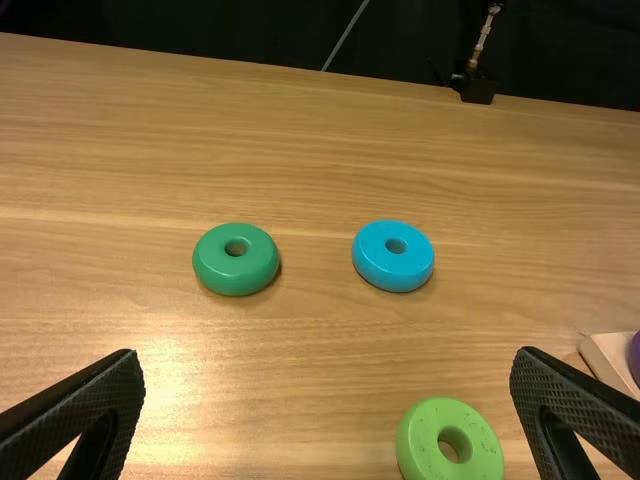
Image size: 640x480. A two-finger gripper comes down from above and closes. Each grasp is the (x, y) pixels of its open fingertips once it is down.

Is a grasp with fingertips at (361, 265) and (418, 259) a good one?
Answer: No

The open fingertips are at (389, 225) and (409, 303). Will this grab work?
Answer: Yes

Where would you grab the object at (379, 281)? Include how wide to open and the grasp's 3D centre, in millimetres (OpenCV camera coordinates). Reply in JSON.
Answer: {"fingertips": [[339, 242], [443, 280]], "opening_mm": 82, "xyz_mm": [50, 18, 296]}

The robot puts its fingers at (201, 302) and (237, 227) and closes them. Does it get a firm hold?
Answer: Yes

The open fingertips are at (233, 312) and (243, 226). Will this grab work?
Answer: Yes

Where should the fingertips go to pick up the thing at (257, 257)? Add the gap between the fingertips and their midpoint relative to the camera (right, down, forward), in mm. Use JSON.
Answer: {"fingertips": [[177, 266], [292, 263]], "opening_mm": 78, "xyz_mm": [-60, 19, 272]}

